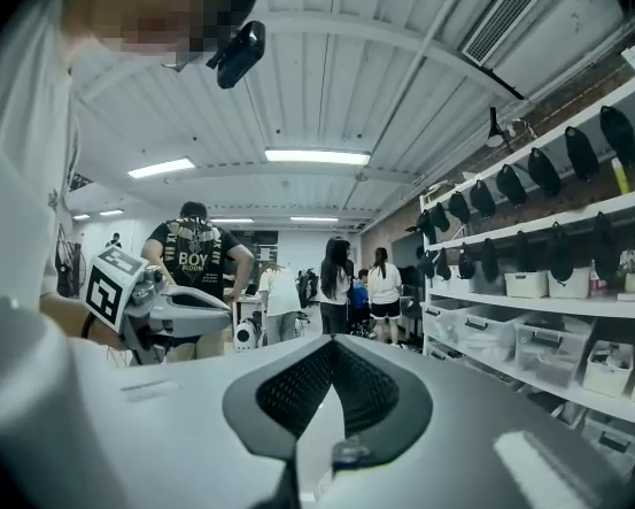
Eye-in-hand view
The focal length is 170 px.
(1) The spot at (441, 305) — depth? Measure in meters.
Solution: The depth is 1.36 metres.
(2) Which has the lower depth value, the spot at (315, 216) or the spot at (347, 128)?
Solution: the spot at (347, 128)
(3) Who is nearer to the camera, the spot at (223, 215) or the spot at (328, 147)?
Solution: The spot at (328, 147) is closest.
(4) does the spot at (332, 194) exceed 5.5 metres in distance from the camera
(yes/no)
Solution: No.
(5) how far away is the spot at (457, 117) from the camera in this shot
Measure in meters.
Solution: 1.20 metres, roughly.
(6) What is the Euclidean distance between the spot at (315, 216) and the spot at (347, 128)? Measure in meters.
Solution: It's about 2.59 metres.
